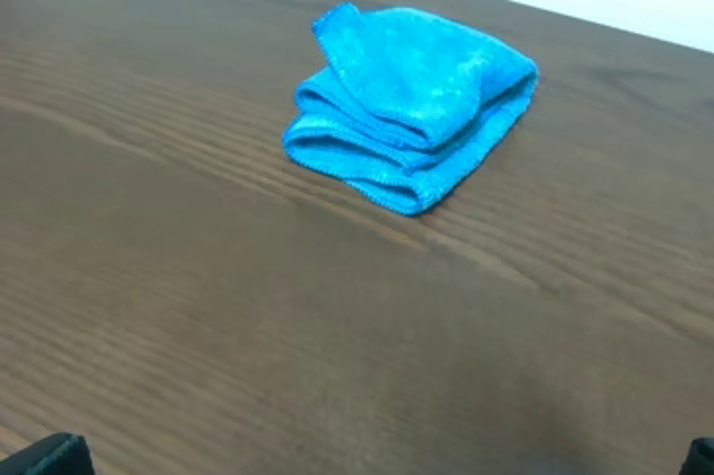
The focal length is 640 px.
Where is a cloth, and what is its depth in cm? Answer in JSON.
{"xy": [417, 98], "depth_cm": 37.2}
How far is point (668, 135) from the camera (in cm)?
44.2
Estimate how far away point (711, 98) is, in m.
0.488
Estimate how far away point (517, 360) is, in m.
0.289
